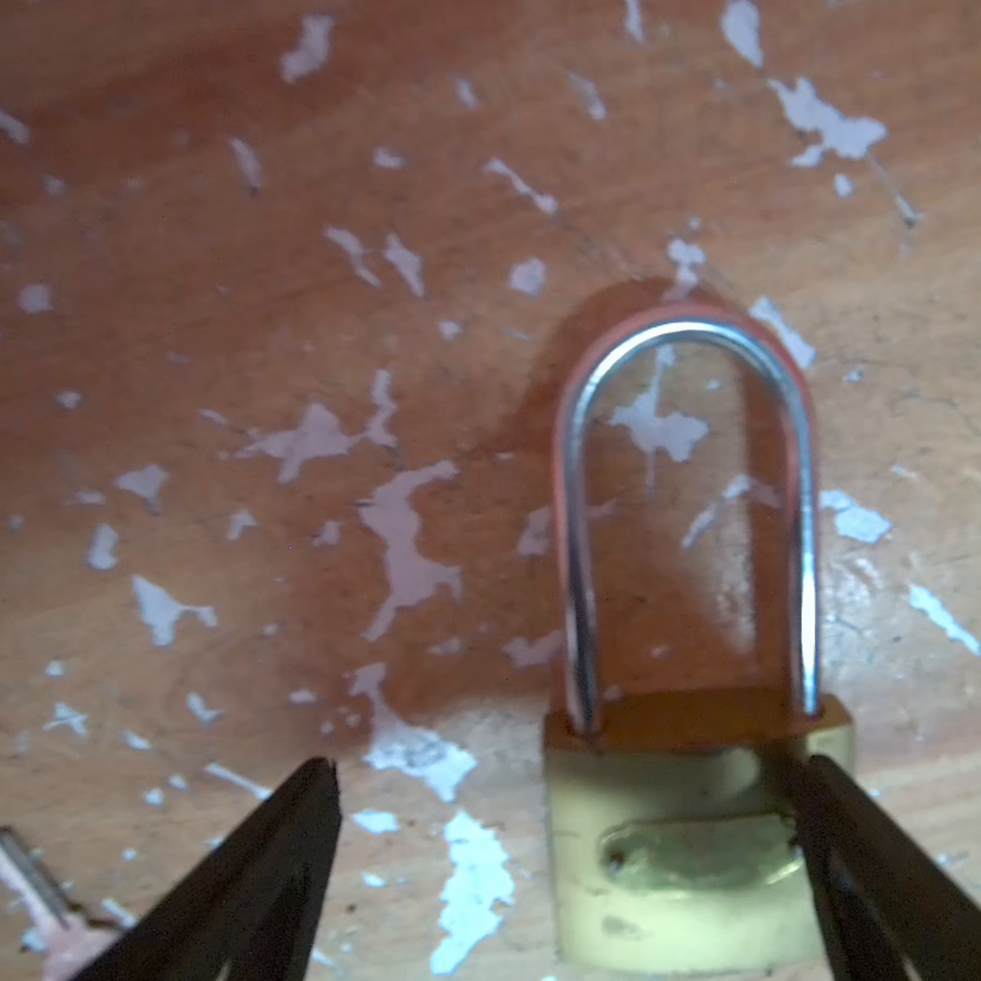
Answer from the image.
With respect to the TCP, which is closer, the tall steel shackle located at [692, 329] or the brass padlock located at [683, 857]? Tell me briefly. the brass padlock
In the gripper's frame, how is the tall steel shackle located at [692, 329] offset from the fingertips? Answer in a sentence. Move 23 mm right, 66 mm up and 34 mm forward.
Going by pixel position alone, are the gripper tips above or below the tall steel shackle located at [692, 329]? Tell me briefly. In the picture, the gripper tips are below the tall steel shackle located at [692, 329].
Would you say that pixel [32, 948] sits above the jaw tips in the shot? No.
